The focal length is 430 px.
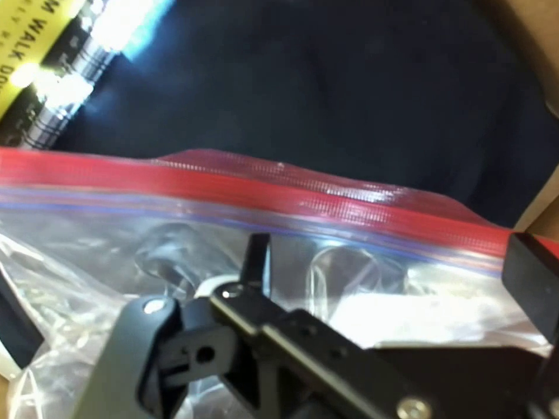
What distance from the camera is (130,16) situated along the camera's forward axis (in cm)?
19.1

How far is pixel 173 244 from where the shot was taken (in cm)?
19.0

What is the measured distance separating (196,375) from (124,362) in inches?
1.16

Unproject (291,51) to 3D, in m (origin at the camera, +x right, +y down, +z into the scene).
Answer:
(0.006, -0.072, 0.196)

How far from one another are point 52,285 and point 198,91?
0.103 metres

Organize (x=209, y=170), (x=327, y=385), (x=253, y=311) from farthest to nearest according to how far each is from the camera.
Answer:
(x=209, y=170) → (x=253, y=311) → (x=327, y=385)

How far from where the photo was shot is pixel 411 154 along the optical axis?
8.73 inches

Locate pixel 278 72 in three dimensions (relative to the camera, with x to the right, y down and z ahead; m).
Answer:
(0.000, -0.063, 0.198)

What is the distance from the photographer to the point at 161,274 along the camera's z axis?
0.625 feet

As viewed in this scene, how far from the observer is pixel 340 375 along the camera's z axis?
78 mm

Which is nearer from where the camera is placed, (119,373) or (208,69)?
(119,373)

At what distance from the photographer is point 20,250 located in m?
0.180

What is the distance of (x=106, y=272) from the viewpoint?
18.9cm

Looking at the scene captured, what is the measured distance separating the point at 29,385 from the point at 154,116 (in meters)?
0.125

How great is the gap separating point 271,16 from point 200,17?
0.102ft

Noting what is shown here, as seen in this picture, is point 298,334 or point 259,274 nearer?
point 298,334

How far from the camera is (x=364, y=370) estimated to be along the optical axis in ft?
0.255

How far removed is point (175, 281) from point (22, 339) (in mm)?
84

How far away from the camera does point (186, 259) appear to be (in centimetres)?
19.1

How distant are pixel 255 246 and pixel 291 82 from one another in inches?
3.54

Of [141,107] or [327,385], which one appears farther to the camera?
[141,107]

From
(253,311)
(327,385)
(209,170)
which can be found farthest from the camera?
(209,170)

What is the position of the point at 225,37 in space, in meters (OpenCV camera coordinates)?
(-0.024, -0.076, 0.193)
